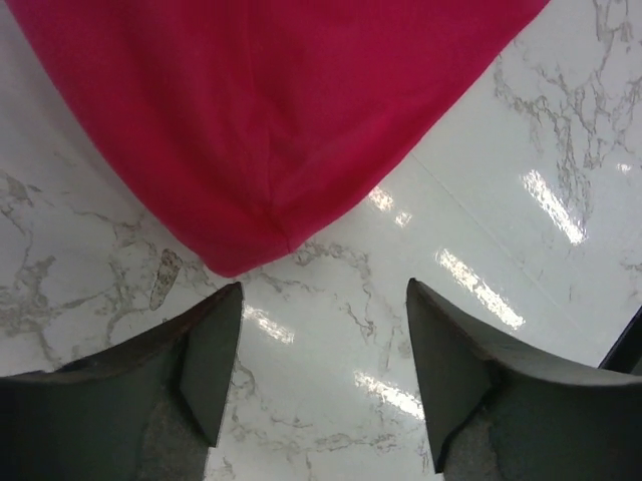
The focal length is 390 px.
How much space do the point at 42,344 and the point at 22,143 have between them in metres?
0.076

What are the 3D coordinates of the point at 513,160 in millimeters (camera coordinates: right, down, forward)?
(103, -45, 217)

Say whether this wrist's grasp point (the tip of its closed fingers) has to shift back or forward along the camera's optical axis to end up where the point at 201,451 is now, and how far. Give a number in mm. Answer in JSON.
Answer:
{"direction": "back", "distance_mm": 48}

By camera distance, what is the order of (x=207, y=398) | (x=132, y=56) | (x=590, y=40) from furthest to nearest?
(x=590, y=40) → (x=132, y=56) → (x=207, y=398)

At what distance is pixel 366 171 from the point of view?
0.589 feet

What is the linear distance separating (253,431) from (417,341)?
0.113 metres

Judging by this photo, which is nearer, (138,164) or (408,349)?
(138,164)

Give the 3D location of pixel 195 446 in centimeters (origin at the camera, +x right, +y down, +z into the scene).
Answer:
(-3.2, 5.1, 9.6)

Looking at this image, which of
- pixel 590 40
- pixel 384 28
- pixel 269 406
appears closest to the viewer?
pixel 384 28

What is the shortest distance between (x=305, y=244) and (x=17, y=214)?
11.0cm

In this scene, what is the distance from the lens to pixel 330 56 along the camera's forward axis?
0.161m

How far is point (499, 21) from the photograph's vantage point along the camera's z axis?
0.186m

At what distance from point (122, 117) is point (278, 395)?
0.467 feet

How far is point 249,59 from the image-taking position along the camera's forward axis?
5.78 inches

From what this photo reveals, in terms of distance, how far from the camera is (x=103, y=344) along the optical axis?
15.9 centimetres

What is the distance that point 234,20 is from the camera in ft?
0.470

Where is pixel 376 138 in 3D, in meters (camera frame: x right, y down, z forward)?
(0.022, -0.046, 0.176)

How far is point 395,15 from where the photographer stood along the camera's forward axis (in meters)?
0.169

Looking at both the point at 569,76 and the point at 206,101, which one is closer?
the point at 206,101

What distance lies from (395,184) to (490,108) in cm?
6.6

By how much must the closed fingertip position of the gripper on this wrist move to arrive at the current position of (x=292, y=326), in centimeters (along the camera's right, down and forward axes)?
(-1.5, 2.2, 4.0)

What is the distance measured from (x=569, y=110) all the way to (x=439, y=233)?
10.7 centimetres

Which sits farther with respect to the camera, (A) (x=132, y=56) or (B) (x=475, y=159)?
(B) (x=475, y=159)

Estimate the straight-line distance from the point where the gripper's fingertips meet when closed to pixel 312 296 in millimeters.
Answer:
41

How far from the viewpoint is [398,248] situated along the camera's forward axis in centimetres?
20.2

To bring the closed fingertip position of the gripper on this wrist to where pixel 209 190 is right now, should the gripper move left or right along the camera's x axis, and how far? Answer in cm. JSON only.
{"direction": "left", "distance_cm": 4.2}

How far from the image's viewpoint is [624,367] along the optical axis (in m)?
0.311
